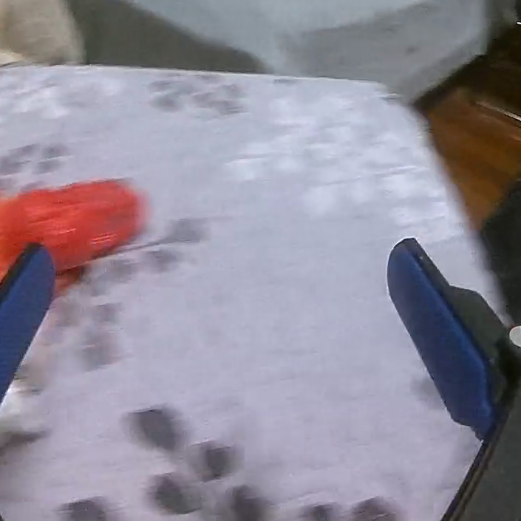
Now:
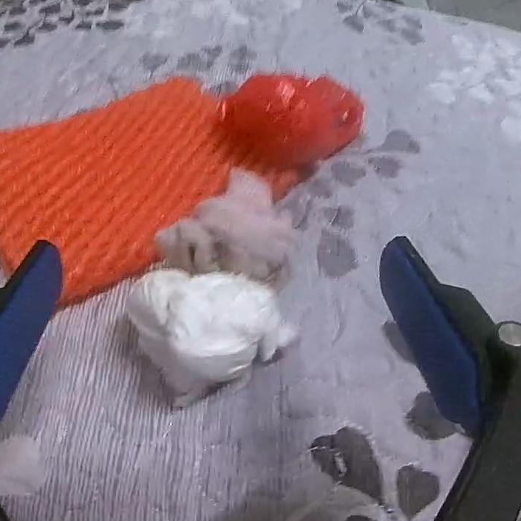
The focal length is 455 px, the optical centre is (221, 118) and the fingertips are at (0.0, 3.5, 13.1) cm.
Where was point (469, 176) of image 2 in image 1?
[255, 258]
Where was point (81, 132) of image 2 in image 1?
out of view
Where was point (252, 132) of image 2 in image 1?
[29, 241]
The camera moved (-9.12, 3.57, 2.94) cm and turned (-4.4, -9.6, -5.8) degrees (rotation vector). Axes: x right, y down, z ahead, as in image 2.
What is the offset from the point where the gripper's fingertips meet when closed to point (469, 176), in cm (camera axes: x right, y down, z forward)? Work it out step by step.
Match in image 1: (255, 258)
Lens distortion: too large to triangulate
Depth: about 24.1 cm
Right of the camera: about 14.9 cm
Down from the camera: about 3.4 cm
From the fingertips = (right, down, depth) - fingertips = (14.9, 3.4, 24.1) - (0.0, 3.5, 13.1) = (14.9, -0.1, 11.0) cm
If I closed now, would that point be between the fingertips? no
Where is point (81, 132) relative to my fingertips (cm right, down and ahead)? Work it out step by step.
Match in image 1: out of view, so can't triangulate
Depth: about 22.2 cm
Right of the camera: about -7.0 cm
Down from the camera: about 0.7 cm
From the fingertips = (right, down, depth) - fingertips = (-7.0, 0.7, 22.2) - (0.0, 3.5, 13.1) = (-7.0, -2.8, 9.1) cm
If I closed now, would that point be between the fingertips? no
